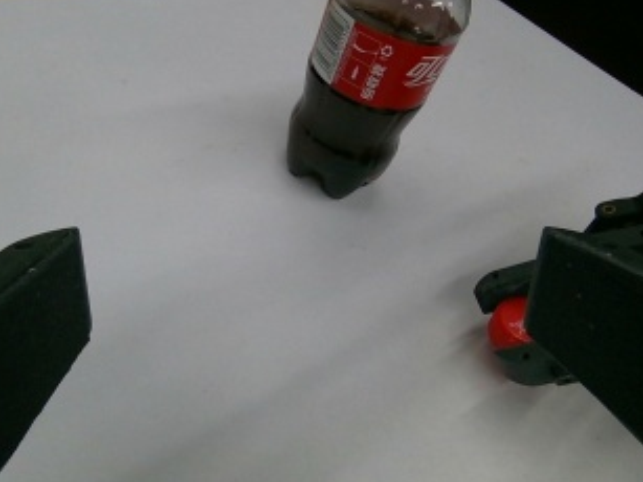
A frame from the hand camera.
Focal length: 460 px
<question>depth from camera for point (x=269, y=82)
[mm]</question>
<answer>318mm</answer>
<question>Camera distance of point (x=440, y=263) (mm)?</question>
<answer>259mm</answer>
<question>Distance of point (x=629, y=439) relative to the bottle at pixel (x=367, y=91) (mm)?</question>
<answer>201mm</answer>
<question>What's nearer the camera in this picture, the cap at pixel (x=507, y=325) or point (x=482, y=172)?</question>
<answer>The cap at pixel (x=507, y=325)</answer>
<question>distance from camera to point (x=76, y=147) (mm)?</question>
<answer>229mm</answer>
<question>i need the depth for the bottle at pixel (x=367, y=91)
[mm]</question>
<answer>207mm</answer>
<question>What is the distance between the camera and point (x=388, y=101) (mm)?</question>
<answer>212mm</answer>
